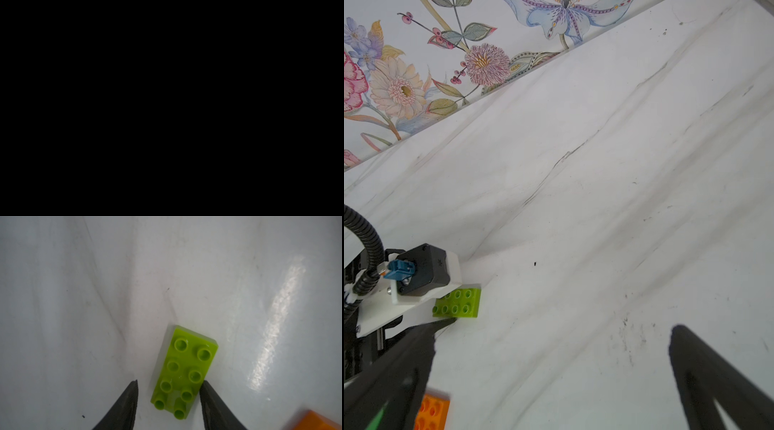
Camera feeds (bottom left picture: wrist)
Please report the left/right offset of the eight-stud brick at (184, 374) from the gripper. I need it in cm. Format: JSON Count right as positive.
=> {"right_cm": 1.0}
